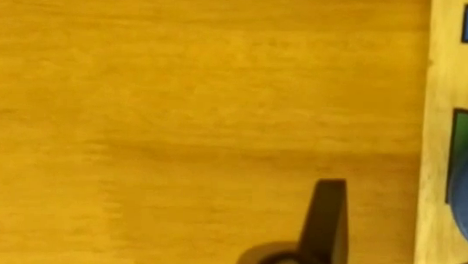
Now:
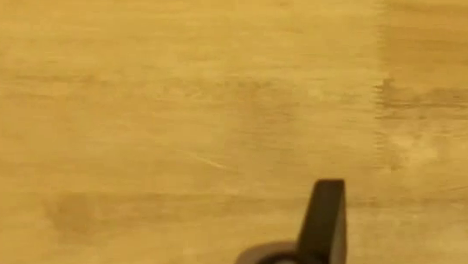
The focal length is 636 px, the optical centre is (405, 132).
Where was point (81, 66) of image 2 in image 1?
out of view
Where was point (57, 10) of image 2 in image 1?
out of view
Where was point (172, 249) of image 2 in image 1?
out of view
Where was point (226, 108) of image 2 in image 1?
out of view
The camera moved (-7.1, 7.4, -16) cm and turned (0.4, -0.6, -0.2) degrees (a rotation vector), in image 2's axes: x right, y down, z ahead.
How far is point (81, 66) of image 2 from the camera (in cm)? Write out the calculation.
In image 1: out of view, so can't triangulate
Depth ≈ 37.2 cm
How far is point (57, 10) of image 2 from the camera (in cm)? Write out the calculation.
In image 1: out of view, so can't triangulate
Depth ≈ 36.1 cm
